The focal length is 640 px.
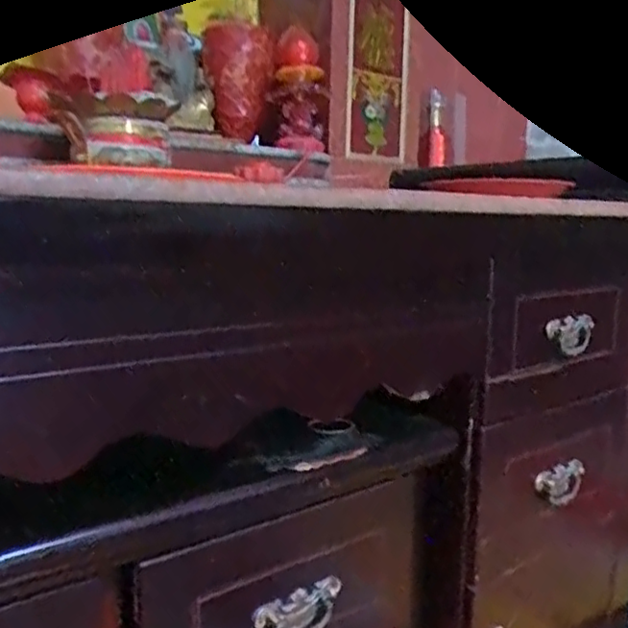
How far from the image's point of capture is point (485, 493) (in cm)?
67.5

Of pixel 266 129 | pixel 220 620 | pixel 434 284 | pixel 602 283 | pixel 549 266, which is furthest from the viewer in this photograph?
pixel 266 129

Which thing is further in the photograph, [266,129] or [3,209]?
[266,129]

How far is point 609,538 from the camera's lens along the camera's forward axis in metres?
0.864

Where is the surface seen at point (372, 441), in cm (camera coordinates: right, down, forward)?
(5.4, 11.7, 59.2)

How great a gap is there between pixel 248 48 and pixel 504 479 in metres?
0.943

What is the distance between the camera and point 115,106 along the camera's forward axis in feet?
2.477

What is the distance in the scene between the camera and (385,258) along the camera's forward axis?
585 mm

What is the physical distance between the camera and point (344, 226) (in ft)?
1.799

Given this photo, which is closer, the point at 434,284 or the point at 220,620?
the point at 220,620

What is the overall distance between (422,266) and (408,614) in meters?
0.350

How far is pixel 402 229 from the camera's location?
1.900 feet

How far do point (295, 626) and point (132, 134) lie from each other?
0.549 metres

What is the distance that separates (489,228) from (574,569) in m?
0.494

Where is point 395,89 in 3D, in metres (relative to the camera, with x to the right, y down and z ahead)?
(0.161, -0.444, 1.273)

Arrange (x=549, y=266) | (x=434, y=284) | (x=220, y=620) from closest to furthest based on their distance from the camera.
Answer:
(x=220, y=620) → (x=434, y=284) → (x=549, y=266)

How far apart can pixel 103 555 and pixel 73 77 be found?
2.550 ft

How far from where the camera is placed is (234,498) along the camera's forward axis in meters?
0.497

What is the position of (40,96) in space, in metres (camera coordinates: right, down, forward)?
(-0.376, -0.300, 0.885)

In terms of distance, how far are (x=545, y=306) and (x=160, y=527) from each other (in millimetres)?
461

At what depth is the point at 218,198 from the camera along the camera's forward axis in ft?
1.394

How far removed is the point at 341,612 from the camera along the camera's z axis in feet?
2.001
